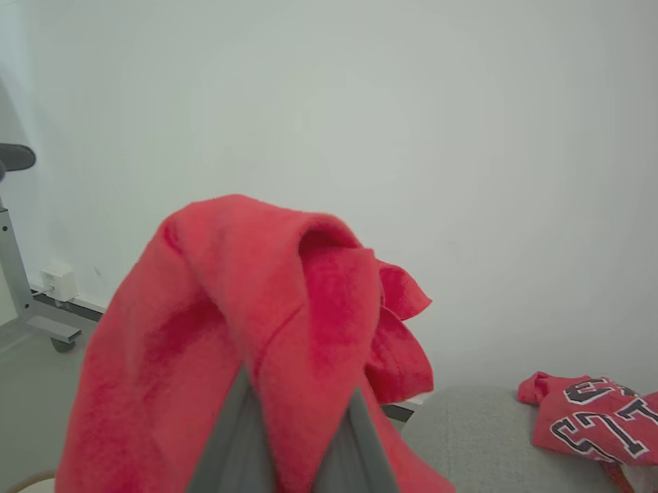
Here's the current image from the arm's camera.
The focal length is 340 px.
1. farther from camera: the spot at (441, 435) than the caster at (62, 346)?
No
